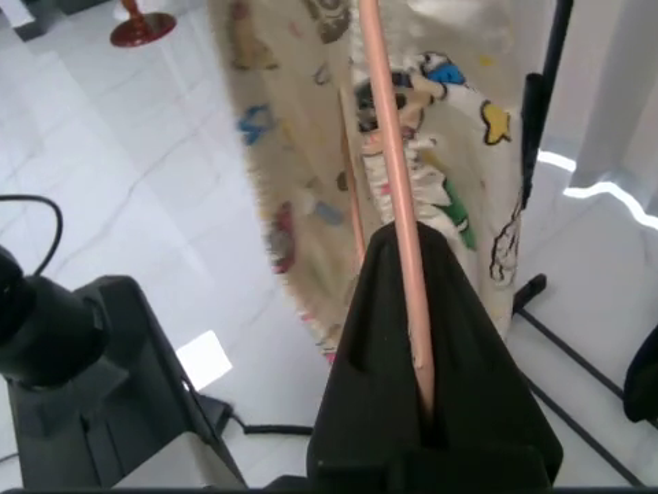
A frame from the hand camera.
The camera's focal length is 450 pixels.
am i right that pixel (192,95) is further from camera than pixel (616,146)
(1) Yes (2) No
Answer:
1
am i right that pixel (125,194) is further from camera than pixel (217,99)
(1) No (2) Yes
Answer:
1
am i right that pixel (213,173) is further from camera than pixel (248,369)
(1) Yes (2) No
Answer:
1
